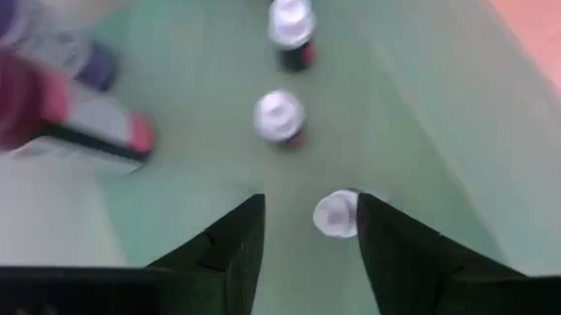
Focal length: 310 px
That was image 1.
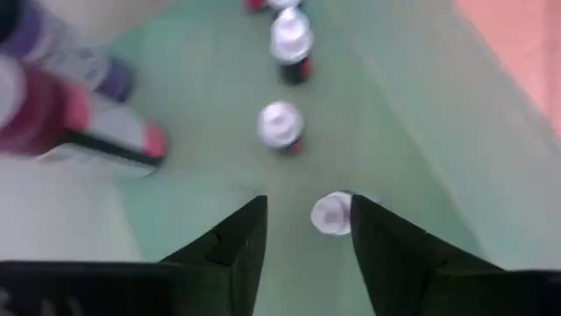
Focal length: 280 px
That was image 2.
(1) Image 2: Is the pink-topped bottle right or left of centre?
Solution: left
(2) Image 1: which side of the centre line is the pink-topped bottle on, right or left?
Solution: left
